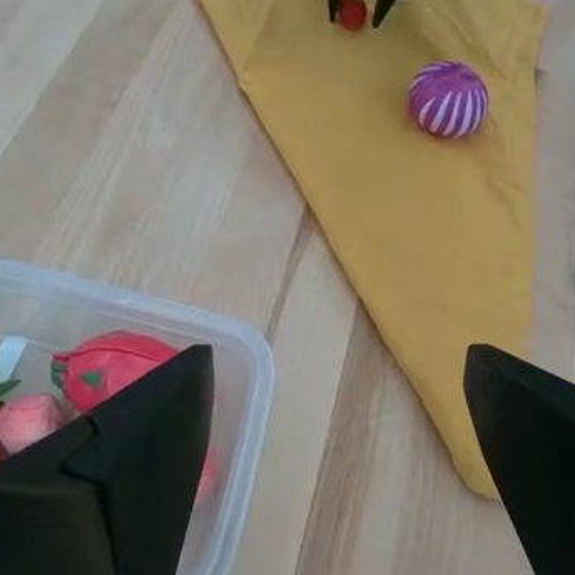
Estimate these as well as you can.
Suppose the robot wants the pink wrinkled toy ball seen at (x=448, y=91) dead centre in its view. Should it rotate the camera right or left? right
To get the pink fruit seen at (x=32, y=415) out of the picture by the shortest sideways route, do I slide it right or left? left
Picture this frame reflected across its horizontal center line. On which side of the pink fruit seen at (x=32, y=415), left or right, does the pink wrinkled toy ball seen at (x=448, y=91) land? right
